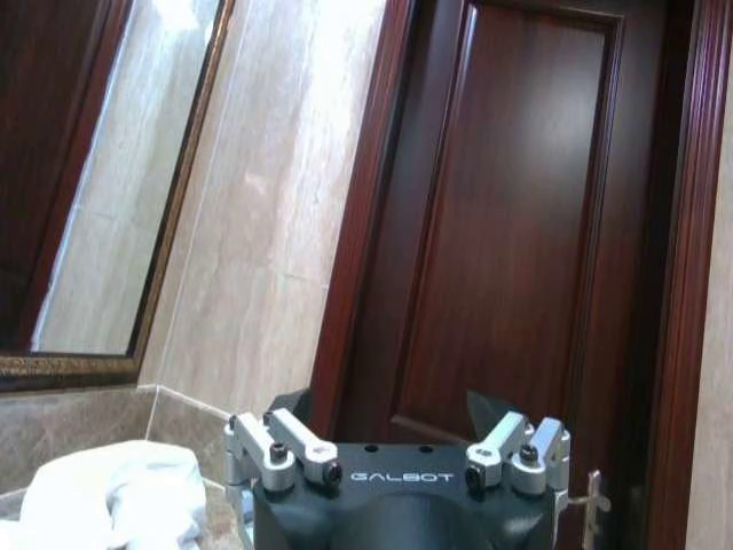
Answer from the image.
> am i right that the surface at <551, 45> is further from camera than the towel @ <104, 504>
Yes
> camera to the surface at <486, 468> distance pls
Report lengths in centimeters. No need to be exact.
Roughly 12 centimeters
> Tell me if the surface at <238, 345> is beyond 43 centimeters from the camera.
Yes
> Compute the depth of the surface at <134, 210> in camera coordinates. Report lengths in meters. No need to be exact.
Roughly 1.01 meters
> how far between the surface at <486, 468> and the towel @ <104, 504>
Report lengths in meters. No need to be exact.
Roughly 0.66 meters
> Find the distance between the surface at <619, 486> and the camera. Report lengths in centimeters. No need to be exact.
Roughly 85 centimeters
